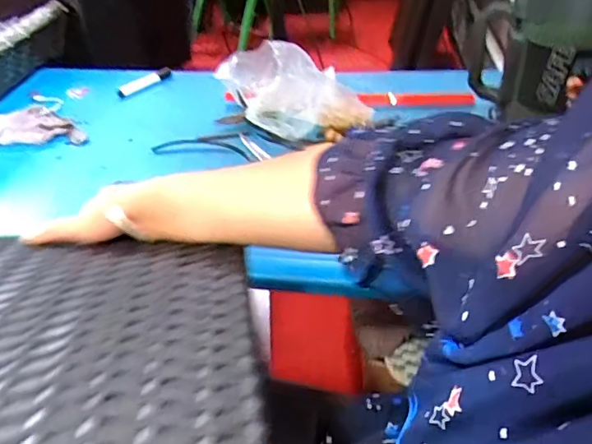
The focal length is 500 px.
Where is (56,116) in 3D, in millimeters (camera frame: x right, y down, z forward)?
(-488, -215, 1019)

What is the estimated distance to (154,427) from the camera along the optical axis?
264mm

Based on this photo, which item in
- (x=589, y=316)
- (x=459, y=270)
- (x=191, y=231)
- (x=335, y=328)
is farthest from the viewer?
(x=335, y=328)

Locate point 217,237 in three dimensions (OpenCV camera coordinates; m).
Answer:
(-0.071, 0.014, 0.450)

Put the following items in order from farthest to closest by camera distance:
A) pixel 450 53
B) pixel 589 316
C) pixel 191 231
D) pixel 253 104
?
pixel 450 53 > pixel 253 104 > pixel 191 231 > pixel 589 316

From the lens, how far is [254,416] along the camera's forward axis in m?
0.272

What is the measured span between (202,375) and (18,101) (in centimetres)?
105.2

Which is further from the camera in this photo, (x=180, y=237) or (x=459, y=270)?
(x=180, y=237)

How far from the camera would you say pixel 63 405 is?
27.5 cm

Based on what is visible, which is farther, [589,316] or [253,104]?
[253,104]

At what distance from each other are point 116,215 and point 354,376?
2.848ft

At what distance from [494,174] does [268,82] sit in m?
0.748

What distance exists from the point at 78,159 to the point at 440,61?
185.8cm

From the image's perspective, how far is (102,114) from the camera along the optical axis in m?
1.043

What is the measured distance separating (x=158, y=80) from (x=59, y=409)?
971 mm

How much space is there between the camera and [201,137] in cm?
92.0

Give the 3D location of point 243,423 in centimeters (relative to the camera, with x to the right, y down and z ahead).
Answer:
(-2.8, 10.7, 26.7)

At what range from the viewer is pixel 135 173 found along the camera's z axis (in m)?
0.851

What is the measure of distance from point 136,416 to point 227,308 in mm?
107

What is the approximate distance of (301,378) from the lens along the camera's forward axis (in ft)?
4.137

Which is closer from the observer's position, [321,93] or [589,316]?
[589,316]

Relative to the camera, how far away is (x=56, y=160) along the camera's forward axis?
3.025 ft

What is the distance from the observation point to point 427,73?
1072 mm
